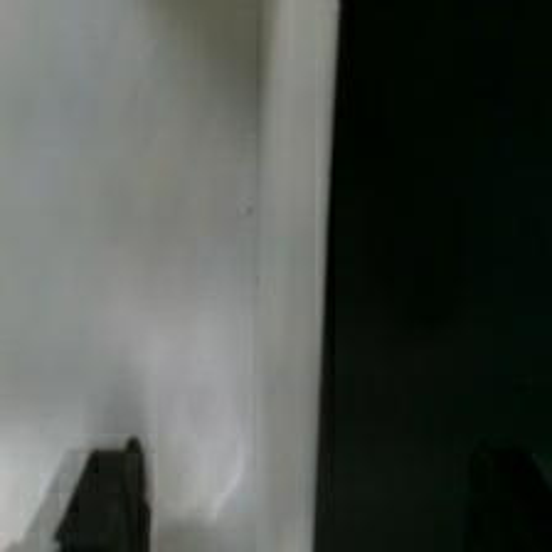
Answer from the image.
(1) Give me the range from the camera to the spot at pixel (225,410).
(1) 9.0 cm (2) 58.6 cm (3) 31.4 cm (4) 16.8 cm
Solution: 1
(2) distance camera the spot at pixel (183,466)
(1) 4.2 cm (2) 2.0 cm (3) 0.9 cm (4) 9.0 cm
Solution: 4
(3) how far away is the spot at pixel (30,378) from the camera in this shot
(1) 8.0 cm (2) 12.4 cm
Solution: 1
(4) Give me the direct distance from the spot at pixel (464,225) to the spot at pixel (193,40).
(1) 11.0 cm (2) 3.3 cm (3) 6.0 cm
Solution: 3
